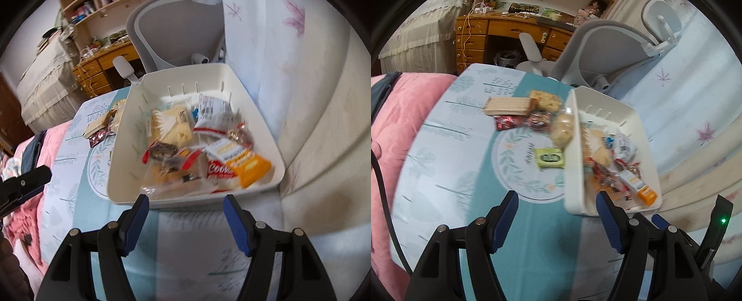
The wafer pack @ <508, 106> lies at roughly 0.313 metres from the camera.
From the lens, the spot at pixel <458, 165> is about 0.246 metres away.
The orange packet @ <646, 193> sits 0.279 metres from the camera.
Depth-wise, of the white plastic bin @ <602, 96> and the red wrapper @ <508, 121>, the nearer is the red wrapper.
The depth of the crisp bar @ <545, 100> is 0.361 metres.
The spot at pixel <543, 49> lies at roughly 0.881 metres from the camera.
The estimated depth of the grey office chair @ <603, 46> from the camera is 0.375 metres.
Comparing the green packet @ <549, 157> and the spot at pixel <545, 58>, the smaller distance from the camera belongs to the green packet @ <549, 157>.
